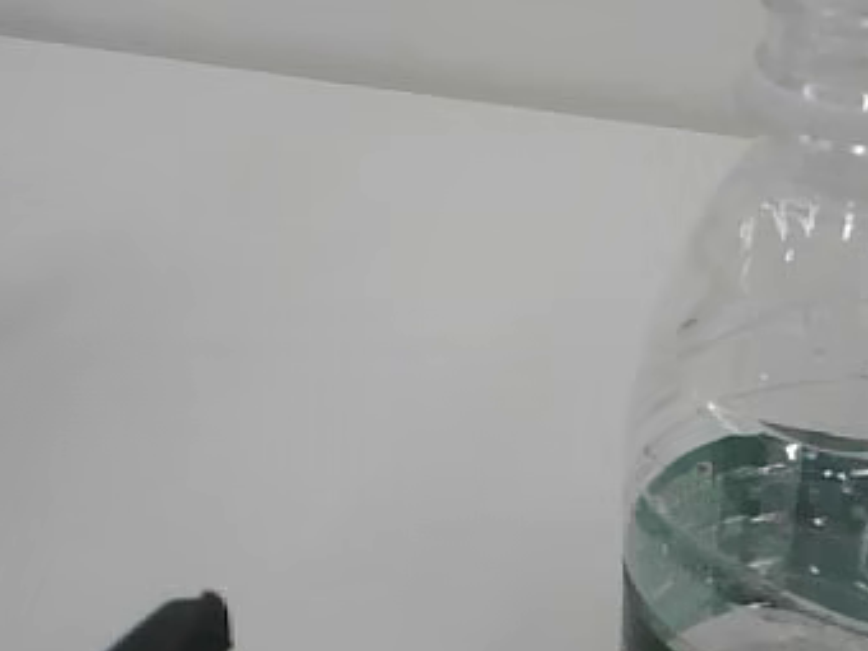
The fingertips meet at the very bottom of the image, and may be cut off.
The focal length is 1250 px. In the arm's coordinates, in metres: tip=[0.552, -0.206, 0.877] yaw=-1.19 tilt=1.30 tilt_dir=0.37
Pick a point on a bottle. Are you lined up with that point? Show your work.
Bottle: at (823, 450)
Where the gripper would land if lowered vertically: below the image
Gap right in the image ~ 0.038 m
Gap up in the image ~ 0.043 m
Image right, in the arm's axes = (cos(yaw), sin(yaw)) = (cos(-1.19), sin(-1.19)) = (0.372, -0.928)
Image up, in the arm's axes = (-sin(yaw), cos(yaw)) = (0.928, 0.372)
Move = gap right * image right + gap up * image up = 0.038 * (0.372, -0.928) + 0.043 * (0.928, 0.372) = (0.054, -0.019) m
Target = tip + move = (0.552, -0.206) + (0.054, -0.019) = (0.606, -0.225) m
Length of the move = sqrt(0.054**2 + (-0.019)**2) = 0.057 m
Lined up (within 0.02 m)? 0.057 >= 0.02, so no
